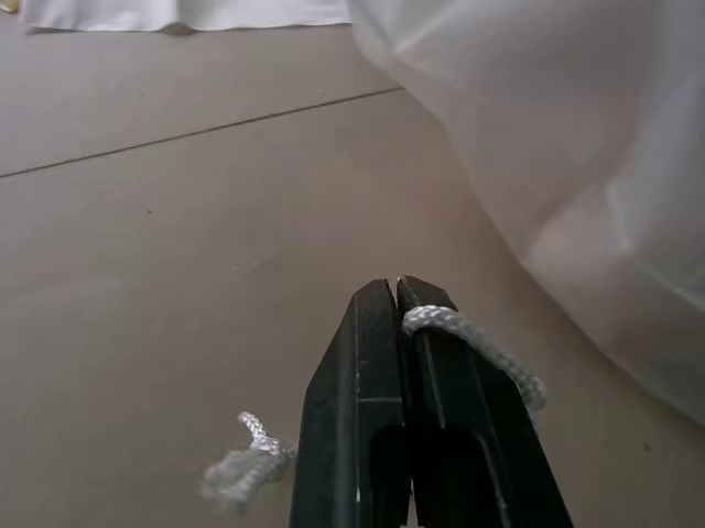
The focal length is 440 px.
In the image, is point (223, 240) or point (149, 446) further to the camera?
point (223, 240)

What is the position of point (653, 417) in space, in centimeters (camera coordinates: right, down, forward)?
(8.0, 4.1, 11.5)

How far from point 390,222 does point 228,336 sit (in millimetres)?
68

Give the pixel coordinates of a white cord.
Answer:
(478, 337)

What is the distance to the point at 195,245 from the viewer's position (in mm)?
142

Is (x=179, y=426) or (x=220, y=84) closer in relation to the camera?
(x=179, y=426)

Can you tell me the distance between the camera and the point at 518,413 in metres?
0.061

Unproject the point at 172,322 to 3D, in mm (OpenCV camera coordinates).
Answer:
(-51, 16, 123)

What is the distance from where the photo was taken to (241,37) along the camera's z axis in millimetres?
243

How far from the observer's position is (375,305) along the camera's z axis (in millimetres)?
78

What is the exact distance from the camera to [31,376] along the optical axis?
0.108 m

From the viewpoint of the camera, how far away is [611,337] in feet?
0.417

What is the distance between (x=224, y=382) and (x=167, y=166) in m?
0.096

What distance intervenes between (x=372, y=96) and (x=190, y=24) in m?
0.123

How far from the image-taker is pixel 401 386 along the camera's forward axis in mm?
61

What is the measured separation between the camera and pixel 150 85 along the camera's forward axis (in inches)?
8.04

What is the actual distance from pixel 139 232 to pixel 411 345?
112 mm

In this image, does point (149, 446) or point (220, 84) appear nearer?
point (149, 446)
